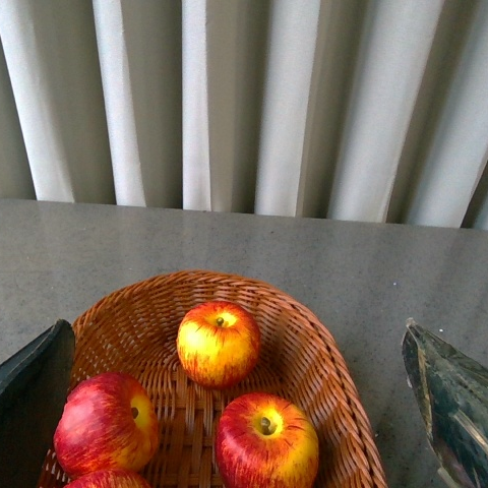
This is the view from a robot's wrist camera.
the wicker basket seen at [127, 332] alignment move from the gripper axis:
Left: 3.0 in; down: 7.9 in.
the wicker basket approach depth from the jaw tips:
9.0 in.
